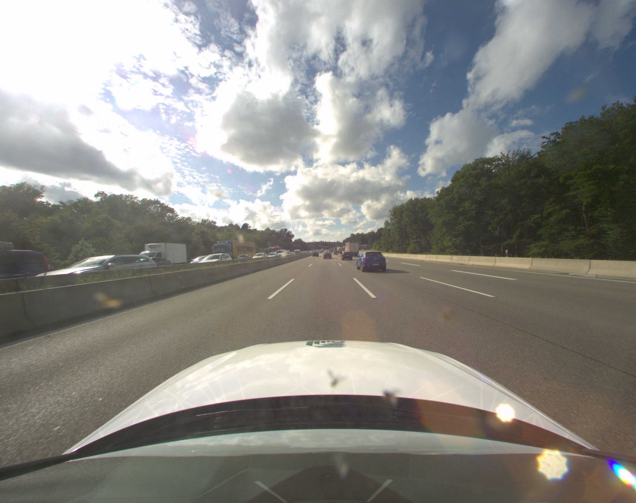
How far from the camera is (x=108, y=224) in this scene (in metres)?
51.5

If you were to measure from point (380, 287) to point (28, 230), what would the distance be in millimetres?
41316

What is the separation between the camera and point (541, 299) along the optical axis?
6962 mm

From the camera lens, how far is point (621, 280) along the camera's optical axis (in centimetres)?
1039

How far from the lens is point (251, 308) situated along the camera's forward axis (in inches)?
258

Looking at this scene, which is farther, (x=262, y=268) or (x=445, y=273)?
(x=262, y=268)

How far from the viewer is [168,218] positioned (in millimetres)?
61701

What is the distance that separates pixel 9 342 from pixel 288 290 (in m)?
6.82

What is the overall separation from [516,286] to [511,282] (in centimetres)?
147

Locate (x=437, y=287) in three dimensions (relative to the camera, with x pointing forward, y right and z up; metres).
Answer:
(9.41, 4.54, -1.48)

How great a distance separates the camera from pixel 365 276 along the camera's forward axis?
14726 mm

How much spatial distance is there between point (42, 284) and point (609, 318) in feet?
42.1

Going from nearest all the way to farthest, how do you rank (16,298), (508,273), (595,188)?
(16,298), (508,273), (595,188)

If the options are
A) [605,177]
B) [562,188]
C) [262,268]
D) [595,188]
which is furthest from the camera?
[562,188]

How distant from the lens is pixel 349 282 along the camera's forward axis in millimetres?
11871

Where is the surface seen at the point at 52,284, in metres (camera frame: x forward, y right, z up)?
(6.09, -6.90, -0.88)

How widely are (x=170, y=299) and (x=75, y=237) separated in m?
58.6

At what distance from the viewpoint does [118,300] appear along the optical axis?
7136 mm

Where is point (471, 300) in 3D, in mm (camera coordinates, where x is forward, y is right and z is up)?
(6965, 4356, -1468)

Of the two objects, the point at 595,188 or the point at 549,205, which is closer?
the point at 595,188

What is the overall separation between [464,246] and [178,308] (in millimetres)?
73027

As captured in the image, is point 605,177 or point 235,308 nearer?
point 235,308

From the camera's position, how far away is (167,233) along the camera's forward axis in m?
53.4
